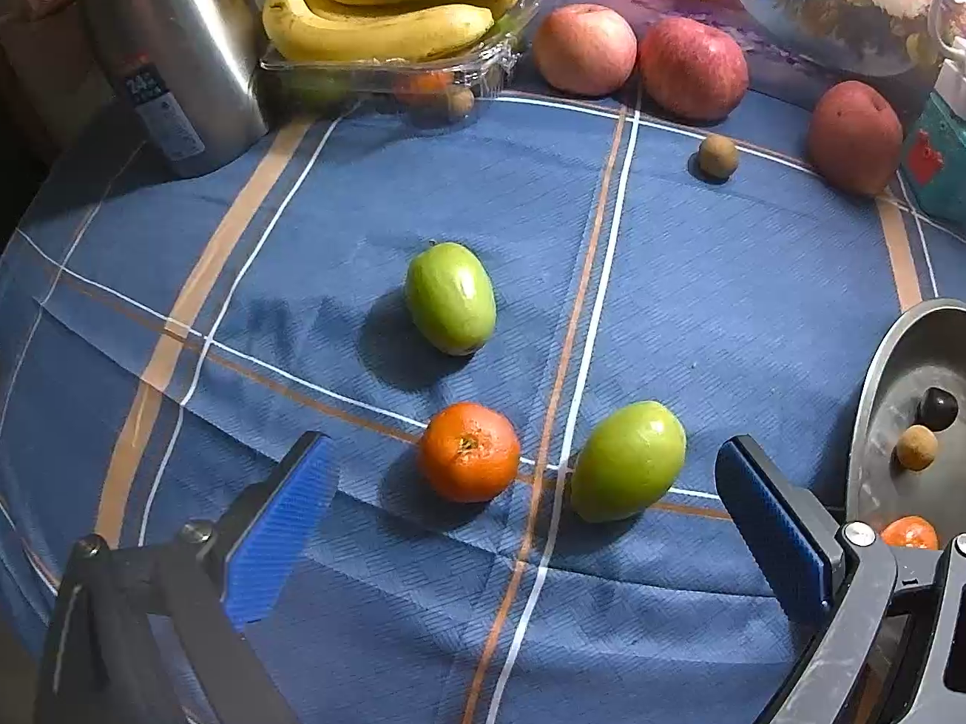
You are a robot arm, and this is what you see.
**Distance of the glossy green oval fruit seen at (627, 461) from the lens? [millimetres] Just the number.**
154

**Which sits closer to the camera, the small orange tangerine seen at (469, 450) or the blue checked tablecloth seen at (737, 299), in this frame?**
small orange tangerine

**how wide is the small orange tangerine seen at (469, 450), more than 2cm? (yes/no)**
yes

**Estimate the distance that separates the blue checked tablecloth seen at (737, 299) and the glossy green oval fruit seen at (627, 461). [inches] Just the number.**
4.5

